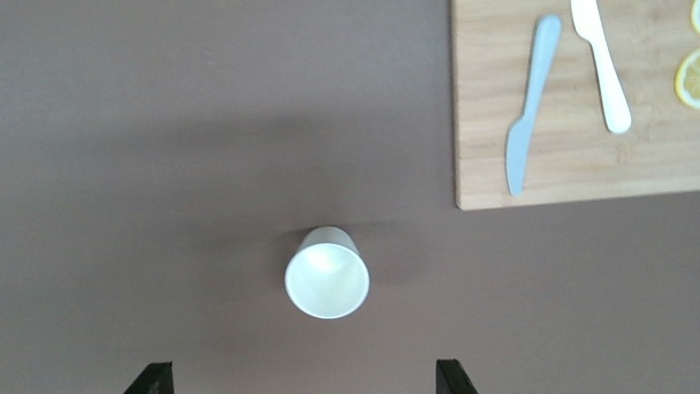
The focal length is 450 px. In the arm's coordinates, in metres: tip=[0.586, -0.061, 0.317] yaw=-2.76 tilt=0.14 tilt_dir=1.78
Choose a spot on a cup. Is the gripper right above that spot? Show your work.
Cup: at (327, 278)
Going straight down, the gripper lands at: (328, 184)
Error right in the picture ≈ -0.002 m
Error up in the picture ≈ -0.098 m
Picture right, in the arm's axes = (cos(yaw), sin(yaw)) = (cos(-2.76), sin(-2.76)) = (-0.928, -0.372)
Picture up, in the arm's axes = (-sin(yaw), cos(yaw)) = (0.372, -0.928)
Move = error right × picture right + error up × picture up = -0.002 × (-0.928, -0.372) + (-0.098) × (0.372, -0.928) = (-0.035, 0.092) m
Goal = tip + move = (0.586, -0.061) + (-0.035, 0.092) = (0.551, 0.031) m
Length of the move = √((-0.035)² + 0.092²) = 0.098 m
Lined up (within 0.02 m)? 0.098 ≥ 0.02, so no
